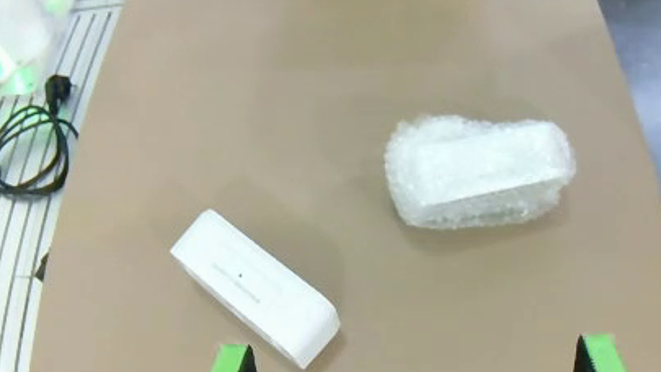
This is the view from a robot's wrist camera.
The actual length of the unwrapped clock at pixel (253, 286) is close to 13.9 centimetres.
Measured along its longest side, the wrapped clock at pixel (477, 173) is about 15.5 centimetres.
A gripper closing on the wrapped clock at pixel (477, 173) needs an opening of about 8.9 centimetres.
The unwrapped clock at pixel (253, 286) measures 5.0 centimetres across.
